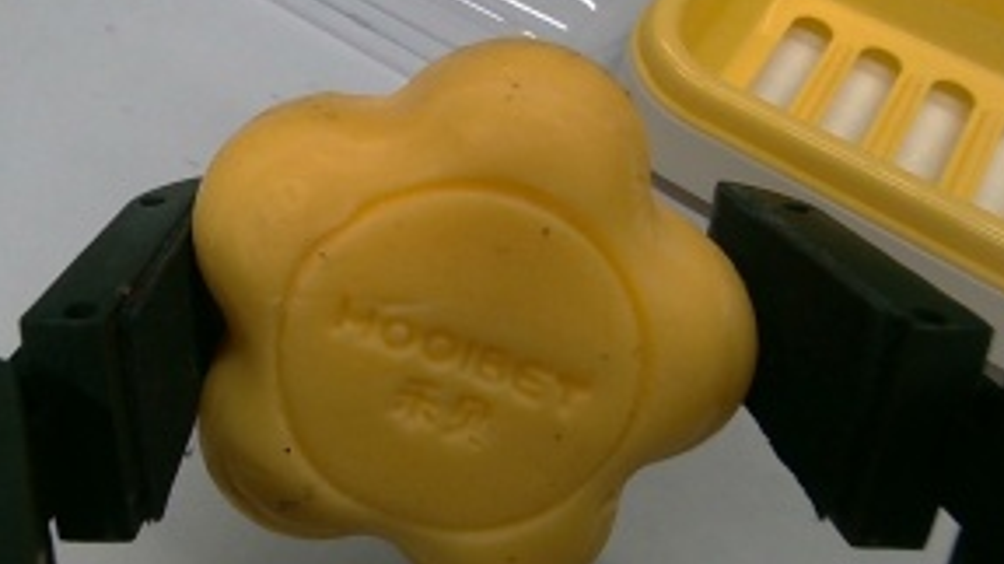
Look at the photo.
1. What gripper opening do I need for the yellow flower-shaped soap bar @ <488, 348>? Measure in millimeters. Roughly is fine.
54 mm.
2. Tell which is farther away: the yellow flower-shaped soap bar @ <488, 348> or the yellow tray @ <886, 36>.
The yellow tray.
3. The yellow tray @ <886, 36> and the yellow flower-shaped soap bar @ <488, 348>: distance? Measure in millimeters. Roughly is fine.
170 mm.
